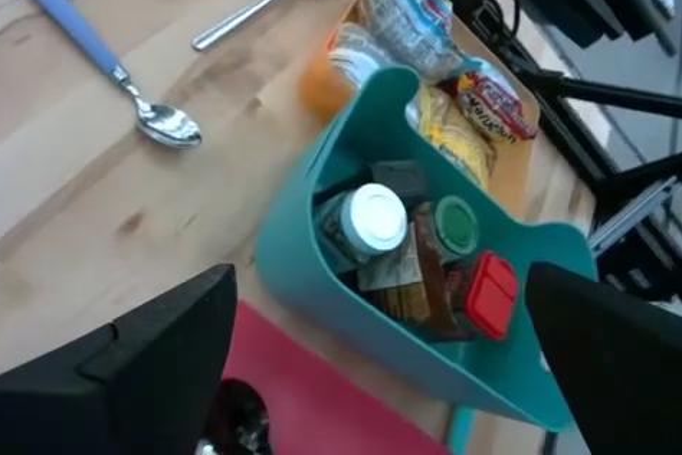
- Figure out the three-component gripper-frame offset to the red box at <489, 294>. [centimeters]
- right by 10.9 centimetres, down by 14.5 centimetres, forward by 23.3 centimetres
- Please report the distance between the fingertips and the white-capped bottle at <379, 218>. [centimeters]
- 19.2 centimetres
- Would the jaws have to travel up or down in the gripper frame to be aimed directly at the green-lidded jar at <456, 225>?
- down
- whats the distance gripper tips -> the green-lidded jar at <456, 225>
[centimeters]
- 24.3 centimetres
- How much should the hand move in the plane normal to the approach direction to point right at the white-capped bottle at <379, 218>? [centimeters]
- right by 1.3 centimetres, down by 5.8 centimetres
